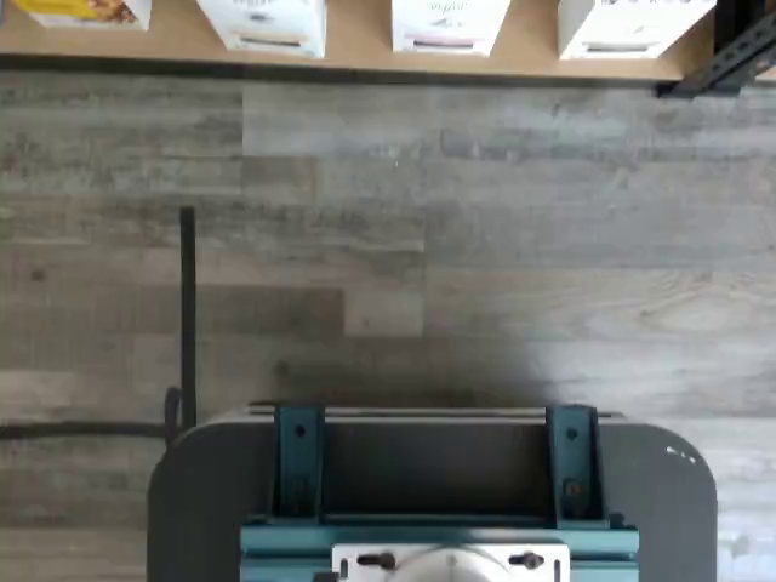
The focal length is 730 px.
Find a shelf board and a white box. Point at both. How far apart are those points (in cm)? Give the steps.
Shelf board: at (182, 35), depth ~ 90.2 cm
White box: at (597, 29), depth ~ 79.1 cm
Gap in the image plane ~ 47.9 cm
Depth gap = 90.2 - 79.1 = 11.1 cm
Total distance = sqrt(gap in the image plane**2 + depth gap**2) = sqrt(47.9**2 + 11.1**2) = 49.2 cm
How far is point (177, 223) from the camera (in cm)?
97.5
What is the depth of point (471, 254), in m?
0.976
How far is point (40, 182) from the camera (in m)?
0.976
